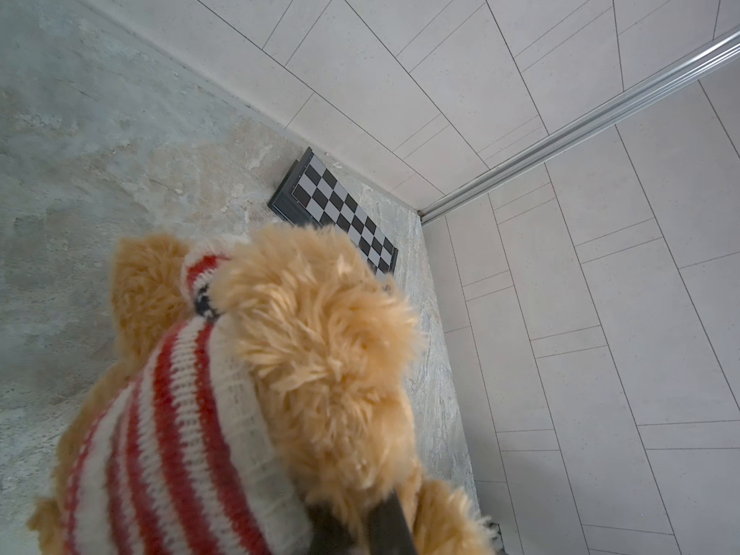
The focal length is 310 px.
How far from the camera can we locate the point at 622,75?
60.9 centimetres

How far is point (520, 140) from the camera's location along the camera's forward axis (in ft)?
2.36

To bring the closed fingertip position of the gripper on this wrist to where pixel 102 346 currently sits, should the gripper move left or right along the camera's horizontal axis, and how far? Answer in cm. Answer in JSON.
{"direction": "left", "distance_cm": 23.6}

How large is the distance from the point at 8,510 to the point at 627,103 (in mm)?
996

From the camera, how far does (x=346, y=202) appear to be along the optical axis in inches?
21.91

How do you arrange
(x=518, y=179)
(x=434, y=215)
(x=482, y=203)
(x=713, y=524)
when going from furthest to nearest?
(x=434, y=215) > (x=482, y=203) > (x=518, y=179) > (x=713, y=524)

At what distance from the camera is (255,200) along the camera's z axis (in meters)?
0.45

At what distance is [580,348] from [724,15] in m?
0.55

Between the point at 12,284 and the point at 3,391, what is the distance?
0.08 metres

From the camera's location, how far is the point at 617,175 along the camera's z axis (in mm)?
654

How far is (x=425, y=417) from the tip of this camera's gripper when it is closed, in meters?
0.56

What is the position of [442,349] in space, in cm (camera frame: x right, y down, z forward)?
(17.2, 16.5, 73.4)

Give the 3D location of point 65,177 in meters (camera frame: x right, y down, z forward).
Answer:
(-0.288, -0.088, 0.288)

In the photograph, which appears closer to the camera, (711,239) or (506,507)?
(711,239)

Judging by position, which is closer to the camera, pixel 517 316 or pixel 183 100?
pixel 183 100

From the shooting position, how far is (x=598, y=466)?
0.59 m

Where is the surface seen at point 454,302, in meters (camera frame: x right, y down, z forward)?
(0.223, 0.068, 0.830)

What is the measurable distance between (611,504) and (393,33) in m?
0.84

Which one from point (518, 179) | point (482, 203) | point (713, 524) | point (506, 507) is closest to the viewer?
point (713, 524)

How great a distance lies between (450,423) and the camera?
0.66 m

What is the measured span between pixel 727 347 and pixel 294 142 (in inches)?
31.30

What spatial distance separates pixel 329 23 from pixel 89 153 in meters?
0.34

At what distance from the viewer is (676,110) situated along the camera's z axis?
0.61m

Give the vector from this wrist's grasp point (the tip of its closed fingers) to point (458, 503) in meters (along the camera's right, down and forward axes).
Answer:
(0.032, 0.012, 0.006)

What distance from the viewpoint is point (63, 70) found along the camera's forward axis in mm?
319

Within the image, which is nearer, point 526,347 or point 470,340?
point 526,347

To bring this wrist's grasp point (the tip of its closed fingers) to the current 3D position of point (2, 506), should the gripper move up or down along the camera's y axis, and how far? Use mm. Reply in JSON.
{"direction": "down", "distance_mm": 91}
